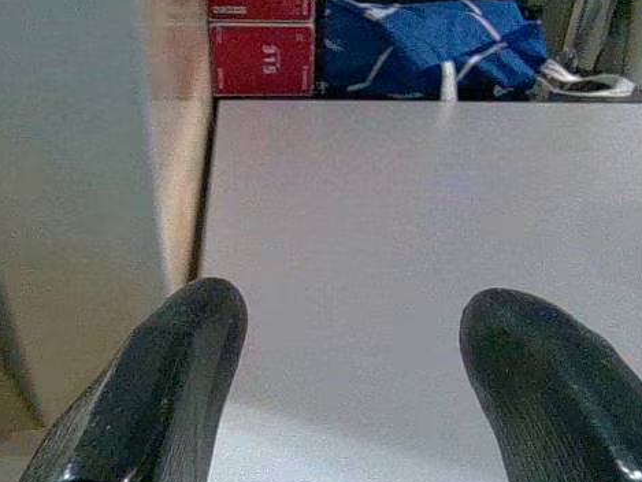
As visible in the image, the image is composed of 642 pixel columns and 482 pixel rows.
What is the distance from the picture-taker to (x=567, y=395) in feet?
0.225

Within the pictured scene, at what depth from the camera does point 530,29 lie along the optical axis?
32.71 inches

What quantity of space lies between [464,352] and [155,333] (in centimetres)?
5.7

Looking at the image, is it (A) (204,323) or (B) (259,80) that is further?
(B) (259,80)

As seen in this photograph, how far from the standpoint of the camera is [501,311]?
3.47 inches

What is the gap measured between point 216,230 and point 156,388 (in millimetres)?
366

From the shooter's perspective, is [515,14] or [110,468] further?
[515,14]

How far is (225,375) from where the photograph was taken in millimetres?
89

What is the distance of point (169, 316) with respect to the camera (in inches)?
3.16

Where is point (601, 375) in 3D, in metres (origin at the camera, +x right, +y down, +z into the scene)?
(0.035, 0.017, 0.069)

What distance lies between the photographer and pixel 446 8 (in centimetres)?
79.9

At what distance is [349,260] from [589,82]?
26.72 inches

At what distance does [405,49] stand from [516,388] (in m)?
0.736

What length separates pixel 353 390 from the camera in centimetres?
27.8

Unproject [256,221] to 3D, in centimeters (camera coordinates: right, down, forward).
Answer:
(-5.1, -1.5, 44.3)

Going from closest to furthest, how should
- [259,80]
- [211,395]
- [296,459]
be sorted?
[211,395], [296,459], [259,80]

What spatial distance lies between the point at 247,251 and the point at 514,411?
1.075 ft

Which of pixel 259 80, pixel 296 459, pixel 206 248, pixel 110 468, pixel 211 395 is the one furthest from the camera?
pixel 259 80

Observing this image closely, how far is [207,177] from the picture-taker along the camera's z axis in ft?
1.739

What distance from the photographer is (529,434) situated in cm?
7.8

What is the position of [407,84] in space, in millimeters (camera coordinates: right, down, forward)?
(119, -217, 782)

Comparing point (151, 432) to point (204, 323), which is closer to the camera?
point (151, 432)
